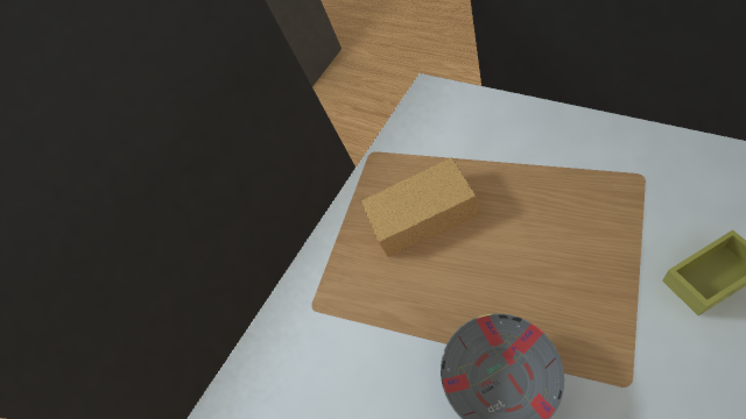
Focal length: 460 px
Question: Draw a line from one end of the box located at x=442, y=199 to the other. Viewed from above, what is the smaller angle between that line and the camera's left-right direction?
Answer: 20°

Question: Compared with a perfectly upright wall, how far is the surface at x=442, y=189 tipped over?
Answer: 90°

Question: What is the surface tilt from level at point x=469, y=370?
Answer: 50°

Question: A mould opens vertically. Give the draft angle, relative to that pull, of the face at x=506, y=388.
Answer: 90°

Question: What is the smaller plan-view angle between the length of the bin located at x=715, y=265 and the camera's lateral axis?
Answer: 27°

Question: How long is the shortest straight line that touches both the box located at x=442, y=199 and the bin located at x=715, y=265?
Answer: 24.2 cm

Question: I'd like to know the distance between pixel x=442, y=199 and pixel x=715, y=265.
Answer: 33.7 cm

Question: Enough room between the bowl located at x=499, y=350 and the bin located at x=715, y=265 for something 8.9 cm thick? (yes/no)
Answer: yes

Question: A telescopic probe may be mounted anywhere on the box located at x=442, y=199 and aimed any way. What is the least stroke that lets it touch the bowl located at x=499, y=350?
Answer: 15.6 cm

